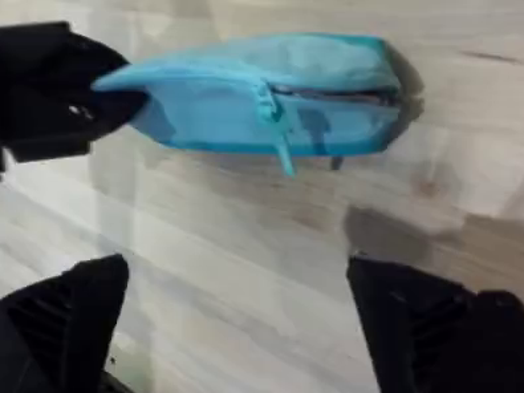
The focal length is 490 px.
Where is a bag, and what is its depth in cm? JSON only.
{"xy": [288, 94], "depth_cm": 27.9}
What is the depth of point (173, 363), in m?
0.480
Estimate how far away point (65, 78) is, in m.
0.341
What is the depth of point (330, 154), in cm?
33.1
